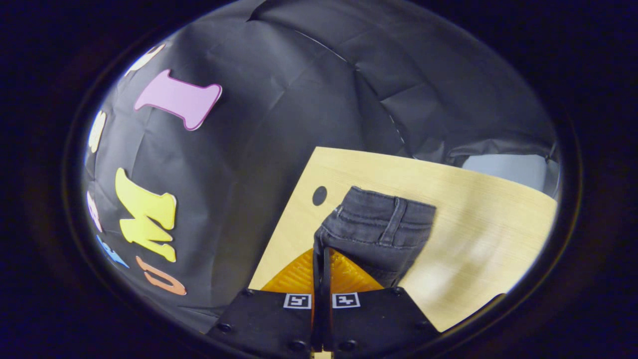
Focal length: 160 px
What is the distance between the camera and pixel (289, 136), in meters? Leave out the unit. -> 0.468
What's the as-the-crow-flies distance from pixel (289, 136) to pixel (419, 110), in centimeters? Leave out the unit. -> 62.1
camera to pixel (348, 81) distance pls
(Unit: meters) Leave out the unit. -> 0.465
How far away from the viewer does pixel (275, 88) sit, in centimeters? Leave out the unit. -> 38.1
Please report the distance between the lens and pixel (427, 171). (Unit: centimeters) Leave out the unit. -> 21.1
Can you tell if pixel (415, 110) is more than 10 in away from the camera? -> yep
